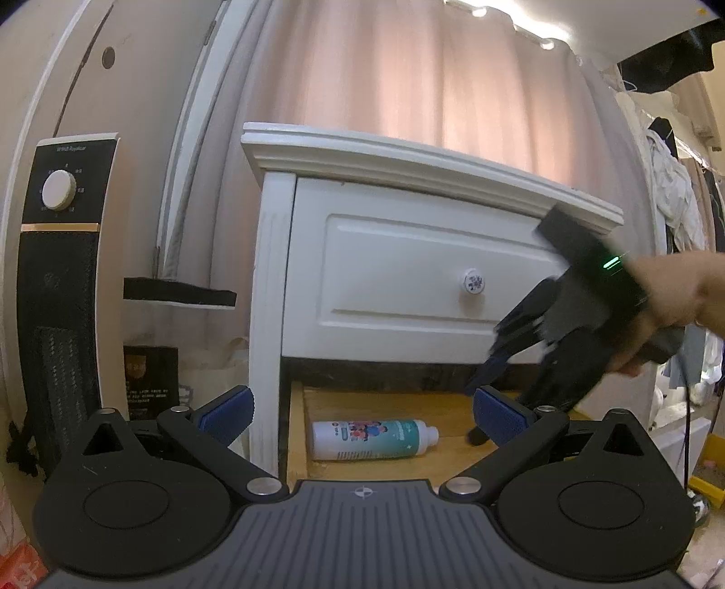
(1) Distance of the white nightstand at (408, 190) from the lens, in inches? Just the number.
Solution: 13.5
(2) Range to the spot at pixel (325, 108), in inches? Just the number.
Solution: 29.5
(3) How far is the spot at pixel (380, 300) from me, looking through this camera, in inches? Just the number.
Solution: 13.6
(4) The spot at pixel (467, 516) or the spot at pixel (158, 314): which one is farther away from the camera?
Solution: spot at pixel (158, 314)
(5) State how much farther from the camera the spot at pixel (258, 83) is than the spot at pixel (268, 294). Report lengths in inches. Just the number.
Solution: 14.2
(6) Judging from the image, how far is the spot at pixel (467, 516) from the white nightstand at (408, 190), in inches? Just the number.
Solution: 13.2
